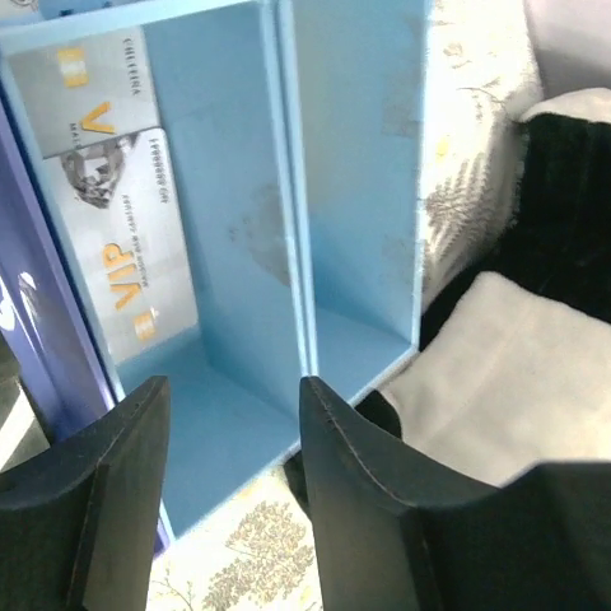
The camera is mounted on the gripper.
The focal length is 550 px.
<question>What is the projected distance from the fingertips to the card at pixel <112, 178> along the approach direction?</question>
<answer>8.1 centimetres</answer>
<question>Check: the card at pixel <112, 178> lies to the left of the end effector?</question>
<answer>yes</answer>
